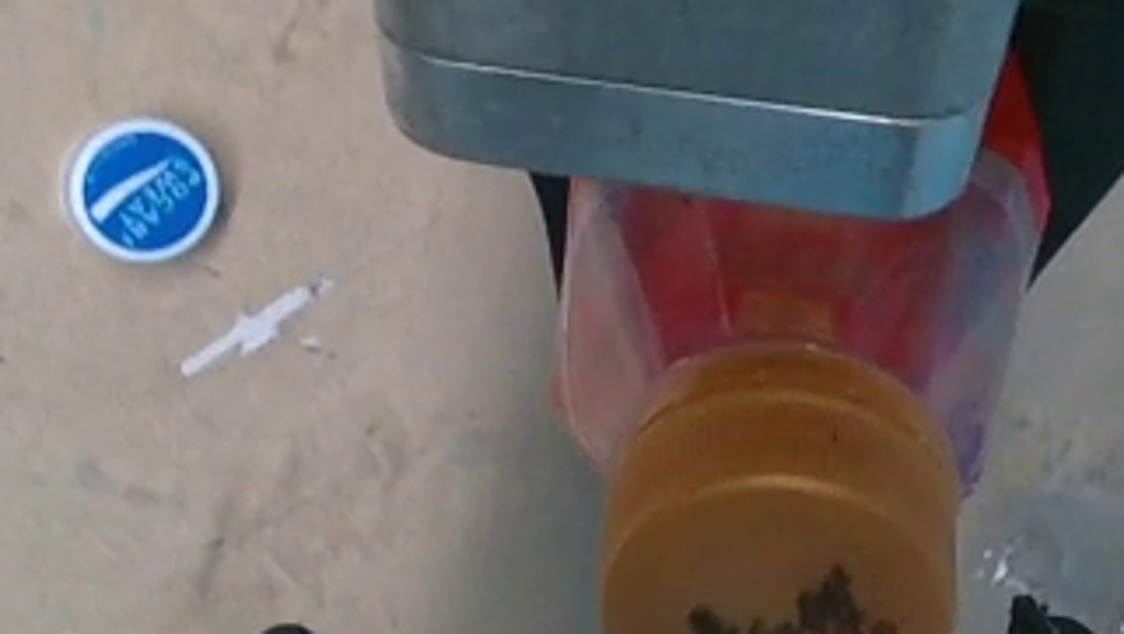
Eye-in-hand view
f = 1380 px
**An arm moving in from the image's left side grabs the first object it reaches horizontally. Which is it, the orange-brown cap located at (x=782, y=495) or the blue cap located at (x=145, y=180)?**
The blue cap.

**For a person facing the camera, which one is on their left, the orange-brown cap located at (x=782, y=495) or the blue cap located at (x=145, y=180)?**
The orange-brown cap.

